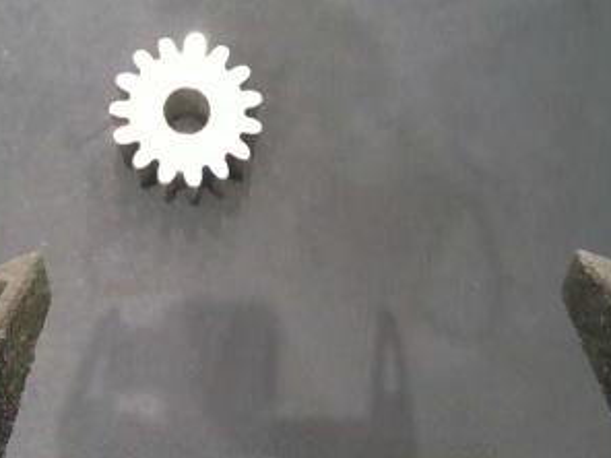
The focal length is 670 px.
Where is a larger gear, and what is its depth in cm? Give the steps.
Location: (182, 108)
Edges: (159, 56), (216, 179)
Apparent size = √((216 − 159)² + (179 − 56)²) = 136 px
Physical size ≈ 4.5 cm
Depth = focal length × physical size / apparent size = 670 × 4.5 / 136 = 22.2 cm
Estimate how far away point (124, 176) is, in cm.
24.8
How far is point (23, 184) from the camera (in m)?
0.24
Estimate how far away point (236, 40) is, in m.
0.25
